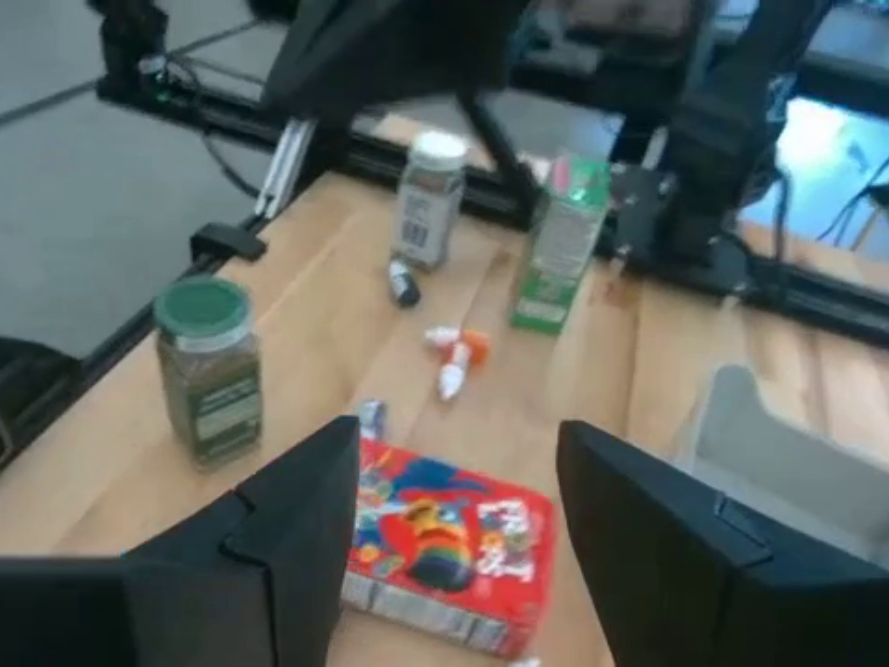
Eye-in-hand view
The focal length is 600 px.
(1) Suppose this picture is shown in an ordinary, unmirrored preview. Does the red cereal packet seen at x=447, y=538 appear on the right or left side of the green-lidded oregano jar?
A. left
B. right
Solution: B
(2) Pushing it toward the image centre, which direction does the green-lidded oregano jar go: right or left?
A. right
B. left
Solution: A
